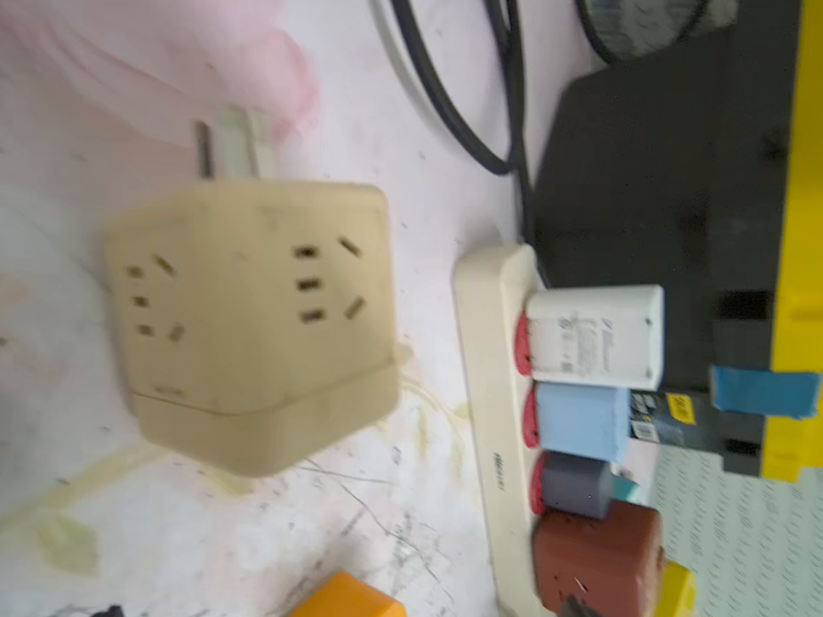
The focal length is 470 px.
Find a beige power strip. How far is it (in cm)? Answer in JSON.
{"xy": [250, 282], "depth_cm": 9.4}
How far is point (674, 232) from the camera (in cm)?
25.7
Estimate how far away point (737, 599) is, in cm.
70.3
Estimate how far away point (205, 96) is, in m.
0.148
